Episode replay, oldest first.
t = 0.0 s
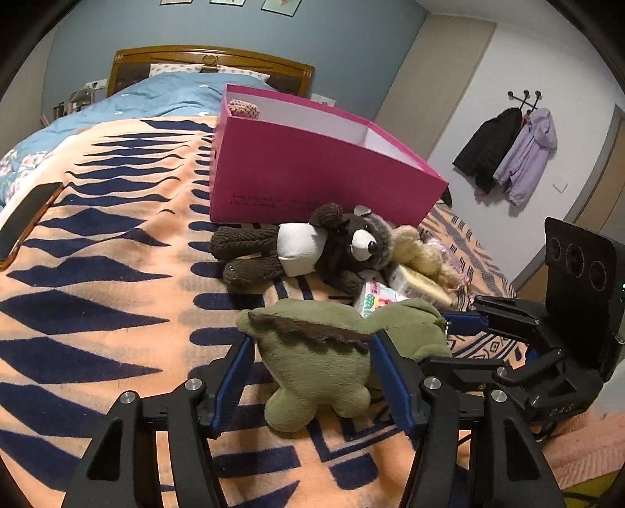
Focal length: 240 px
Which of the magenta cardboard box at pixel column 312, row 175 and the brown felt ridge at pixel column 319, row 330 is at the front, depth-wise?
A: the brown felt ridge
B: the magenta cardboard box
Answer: A
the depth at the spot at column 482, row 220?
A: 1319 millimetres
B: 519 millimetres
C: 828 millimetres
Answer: A
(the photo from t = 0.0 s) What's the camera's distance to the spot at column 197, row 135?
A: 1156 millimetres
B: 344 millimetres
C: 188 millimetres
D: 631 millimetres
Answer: B
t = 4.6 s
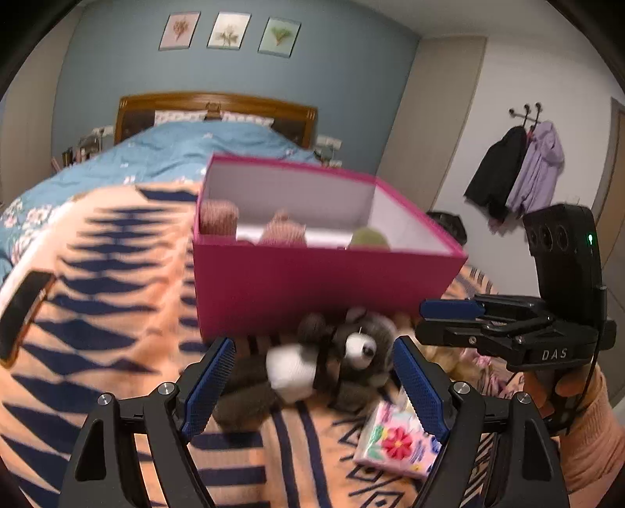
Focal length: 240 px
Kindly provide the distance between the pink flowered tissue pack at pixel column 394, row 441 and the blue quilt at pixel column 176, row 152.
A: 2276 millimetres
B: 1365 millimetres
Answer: B
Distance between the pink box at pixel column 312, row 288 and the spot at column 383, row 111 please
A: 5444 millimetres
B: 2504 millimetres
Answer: B
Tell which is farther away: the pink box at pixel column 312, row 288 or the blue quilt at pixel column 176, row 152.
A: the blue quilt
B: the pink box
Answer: A
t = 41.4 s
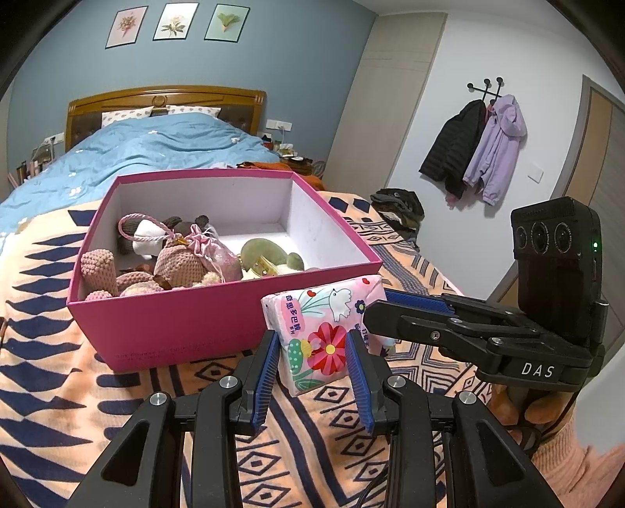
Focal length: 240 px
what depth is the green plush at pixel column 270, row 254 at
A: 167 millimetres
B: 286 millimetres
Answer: B
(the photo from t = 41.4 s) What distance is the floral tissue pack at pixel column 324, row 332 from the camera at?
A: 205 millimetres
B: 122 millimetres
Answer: B
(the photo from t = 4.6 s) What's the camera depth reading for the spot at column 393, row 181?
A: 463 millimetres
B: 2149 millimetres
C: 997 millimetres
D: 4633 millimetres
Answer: B
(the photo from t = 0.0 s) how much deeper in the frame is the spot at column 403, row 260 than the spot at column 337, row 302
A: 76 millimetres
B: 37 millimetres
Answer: B
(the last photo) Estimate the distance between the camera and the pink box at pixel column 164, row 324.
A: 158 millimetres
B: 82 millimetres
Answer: A
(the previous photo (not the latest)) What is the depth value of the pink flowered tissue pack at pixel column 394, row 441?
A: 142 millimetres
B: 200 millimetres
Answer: A
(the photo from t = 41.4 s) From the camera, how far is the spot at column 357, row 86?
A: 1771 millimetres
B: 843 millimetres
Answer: A
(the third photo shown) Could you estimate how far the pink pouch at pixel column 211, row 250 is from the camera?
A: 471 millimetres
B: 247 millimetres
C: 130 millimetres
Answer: B
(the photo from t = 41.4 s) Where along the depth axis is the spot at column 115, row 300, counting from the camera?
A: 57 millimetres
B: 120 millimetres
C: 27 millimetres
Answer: B
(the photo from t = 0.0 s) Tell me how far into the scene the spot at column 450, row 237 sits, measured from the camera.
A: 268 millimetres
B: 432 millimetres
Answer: B
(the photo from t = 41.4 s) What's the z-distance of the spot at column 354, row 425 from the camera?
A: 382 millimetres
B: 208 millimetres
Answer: B
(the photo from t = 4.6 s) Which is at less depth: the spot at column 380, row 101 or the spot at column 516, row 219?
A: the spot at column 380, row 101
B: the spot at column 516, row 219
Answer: B
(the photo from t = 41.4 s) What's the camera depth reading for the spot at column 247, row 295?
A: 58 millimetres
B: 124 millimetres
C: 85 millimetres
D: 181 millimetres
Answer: D
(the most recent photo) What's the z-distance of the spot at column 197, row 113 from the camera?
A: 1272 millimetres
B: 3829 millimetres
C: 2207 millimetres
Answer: A
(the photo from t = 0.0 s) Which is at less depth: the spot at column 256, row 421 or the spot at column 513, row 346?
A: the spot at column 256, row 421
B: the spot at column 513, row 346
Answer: A
